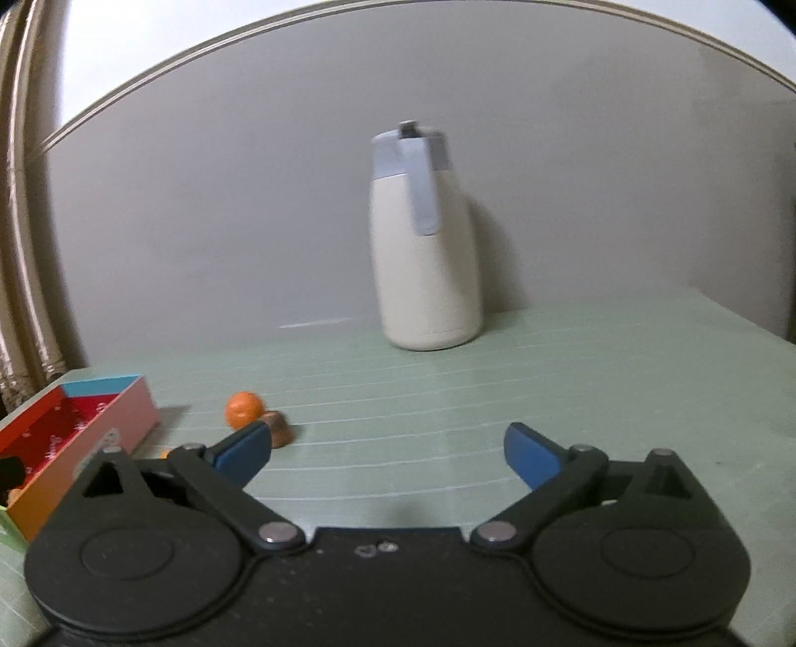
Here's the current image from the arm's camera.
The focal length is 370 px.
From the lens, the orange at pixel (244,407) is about 310 mm away.
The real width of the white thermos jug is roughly 124 mm.
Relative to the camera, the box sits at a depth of 355 mm.
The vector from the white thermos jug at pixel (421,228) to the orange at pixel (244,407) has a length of 239 mm.
